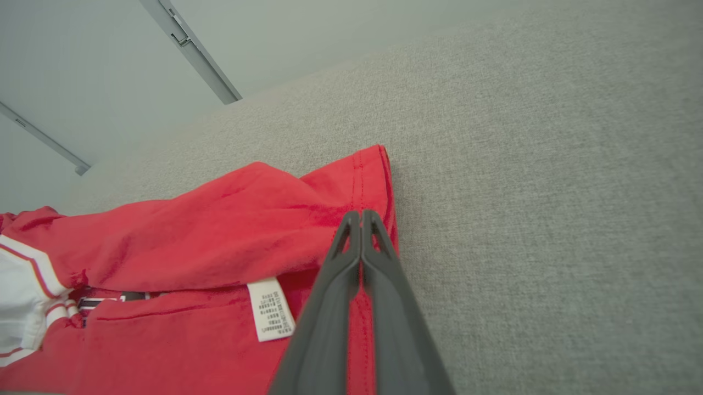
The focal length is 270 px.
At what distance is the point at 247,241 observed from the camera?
0.146 metres

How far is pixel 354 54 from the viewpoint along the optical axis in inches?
23.50

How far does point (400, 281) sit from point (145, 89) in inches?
38.34

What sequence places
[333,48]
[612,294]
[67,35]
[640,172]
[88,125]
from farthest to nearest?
[88,125]
[67,35]
[333,48]
[640,172]
[612,294]

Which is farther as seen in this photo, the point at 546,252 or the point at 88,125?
the point at 88,125

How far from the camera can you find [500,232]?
0.421 ft

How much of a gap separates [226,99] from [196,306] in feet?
2.401

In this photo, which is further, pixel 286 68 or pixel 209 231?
pixel 286 68

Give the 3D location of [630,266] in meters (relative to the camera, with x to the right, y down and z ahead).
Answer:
(0.111, 0.028, 0.102)

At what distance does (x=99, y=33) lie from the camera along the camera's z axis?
0.643 m

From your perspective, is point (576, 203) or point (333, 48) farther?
point (333, 48)

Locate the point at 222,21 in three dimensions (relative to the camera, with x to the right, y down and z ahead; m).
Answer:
(-0.288, -0.392, 0.591)

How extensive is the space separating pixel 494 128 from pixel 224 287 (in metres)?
0.189

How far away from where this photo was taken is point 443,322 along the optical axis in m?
0.116

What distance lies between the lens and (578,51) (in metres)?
0.188

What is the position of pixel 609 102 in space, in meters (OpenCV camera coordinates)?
(0.151, -0.055, 0.151)

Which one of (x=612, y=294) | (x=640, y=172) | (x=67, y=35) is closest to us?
(x=612, y=294)

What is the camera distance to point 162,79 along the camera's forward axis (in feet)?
2.380

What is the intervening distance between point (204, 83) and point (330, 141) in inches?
26.60

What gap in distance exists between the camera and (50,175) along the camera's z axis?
1.098 metres

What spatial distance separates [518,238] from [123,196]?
1.314ft

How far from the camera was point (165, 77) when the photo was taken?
71.9cm

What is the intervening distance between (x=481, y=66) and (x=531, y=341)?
200 mm
